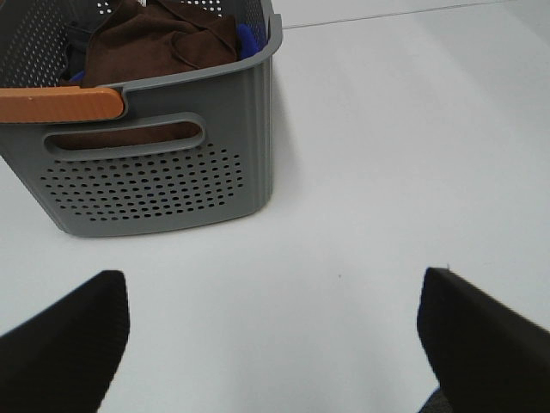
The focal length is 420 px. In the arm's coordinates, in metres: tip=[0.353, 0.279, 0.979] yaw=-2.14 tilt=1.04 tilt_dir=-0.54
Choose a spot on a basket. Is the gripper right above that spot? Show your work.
Basket: pixel (155, 185)
Going straight down, the gripper lands: below the picture
Offset right in the picture ≈ -0.108 m
Offset up in the picture ≈ 0.187 m
Picture right, in the arm's axes = (cos(yaw), sin(yaw)) = (cos(-2.14), sin(-2.14)) = (-0.539, -0.842)
Picture up, in the arm's axes = (-sin(yaw), cos(yaw)) = (0.842, -0.539)
Move = offset right × picture right + offset up × picture up = -0.108 × (-0.539, -0.842) + 0.187 × (0.842, -0.539) = (0.216, -0.010) m
Goal = tip + move = (0.353, 0.279) + (0.216, -0.010) = (0.569, 0.269) m
Length of the move = √(0.216² + (-0.010)²) = 0.216 m
Lined up (within 0.02 m)? 0.216 ≥ 0.02, so no
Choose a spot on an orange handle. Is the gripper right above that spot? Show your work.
Orange handle: pixel (60, 105)
Going straight down, the gripper lands: below the picture
Offset right in the picture ≈ -0.143 m
Offset up in the picture ≈ 0.171 m
Picture right, in the arm's axes = (cos(yaw), sin(yaw)) = (cos(-2.14), sin(-2.14)) = (-0.539, -0.842)
Picture up, in the arm's axes = (-sin(yaw), cos(yaw)) = (0.842, -0.539)
Move = offset right × picture right + offset up × picture up = -0.143 × (-0.539, -0.842) + 0.171 × (0.842, -0.539) = (0.221, 0.028) m
Goal = tip + move = (0.353, 0.279) + (0.221, 0.028) = (0.574, 0.307) m
Length of the move = √(0.221² + 0.028²) = 0.223 m
Lined up (within 0.02 m)? 0.223 ≥ 0.02, so no
